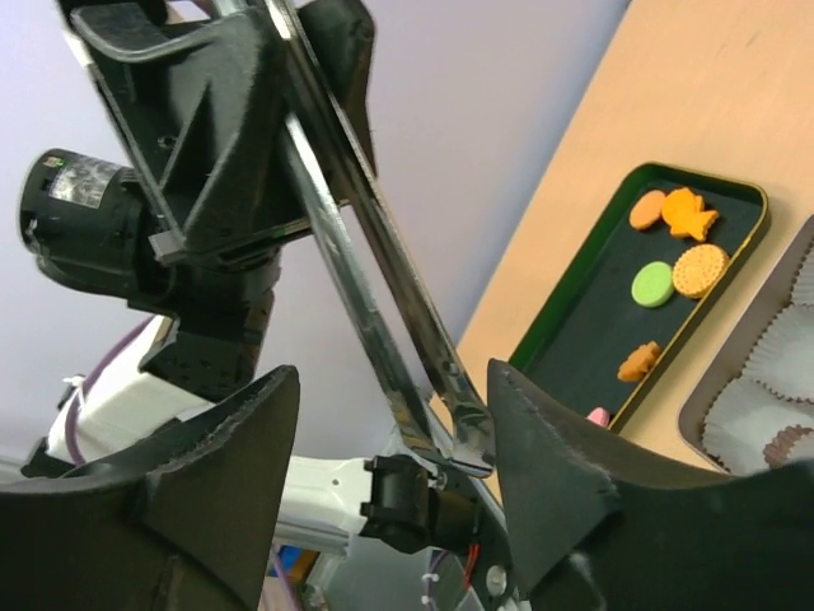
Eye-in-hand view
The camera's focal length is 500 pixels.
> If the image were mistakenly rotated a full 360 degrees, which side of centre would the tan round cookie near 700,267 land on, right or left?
right
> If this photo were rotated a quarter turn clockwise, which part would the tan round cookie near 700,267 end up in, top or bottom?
bottom
